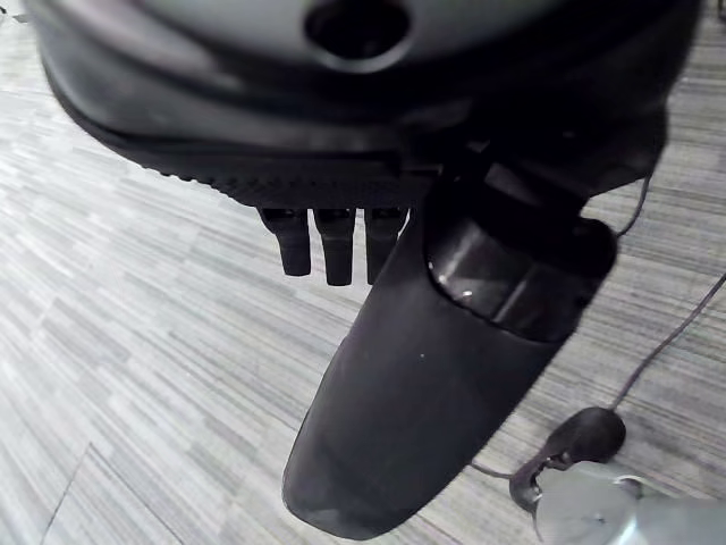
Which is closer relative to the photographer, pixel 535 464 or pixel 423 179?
pixel 423 179

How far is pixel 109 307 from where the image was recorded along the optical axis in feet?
3.615

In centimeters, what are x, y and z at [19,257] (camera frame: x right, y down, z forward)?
(-149.3, -12.0, 140.3)

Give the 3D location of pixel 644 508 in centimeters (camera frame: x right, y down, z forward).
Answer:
(23.5, 19.7, 30.4)

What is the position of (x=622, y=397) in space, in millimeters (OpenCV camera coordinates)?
(381, 176, 543)

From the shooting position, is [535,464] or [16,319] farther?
[16,319]

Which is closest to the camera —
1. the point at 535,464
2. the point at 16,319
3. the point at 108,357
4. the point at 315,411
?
the point at 315,411

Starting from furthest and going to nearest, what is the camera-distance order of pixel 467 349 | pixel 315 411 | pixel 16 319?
pixel 16 319 → pixel 315 411 → pixel 467 349

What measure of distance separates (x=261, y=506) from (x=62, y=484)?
697mm

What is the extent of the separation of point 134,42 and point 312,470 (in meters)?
0.098

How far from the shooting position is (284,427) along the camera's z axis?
30.28 inches

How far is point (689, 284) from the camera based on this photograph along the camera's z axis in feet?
1.804

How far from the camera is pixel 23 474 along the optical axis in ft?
3.401

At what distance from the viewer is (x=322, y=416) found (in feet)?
0.299

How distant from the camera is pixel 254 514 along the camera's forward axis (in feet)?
2.433

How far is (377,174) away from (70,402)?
1.417 meters

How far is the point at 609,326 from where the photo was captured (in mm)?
574

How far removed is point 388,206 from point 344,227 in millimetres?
61

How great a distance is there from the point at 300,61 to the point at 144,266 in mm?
1281

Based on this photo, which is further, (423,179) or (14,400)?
(14,400)

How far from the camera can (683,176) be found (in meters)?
0.593

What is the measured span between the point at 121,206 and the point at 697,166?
159.8 cm

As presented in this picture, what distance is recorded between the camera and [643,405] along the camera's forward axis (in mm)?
531
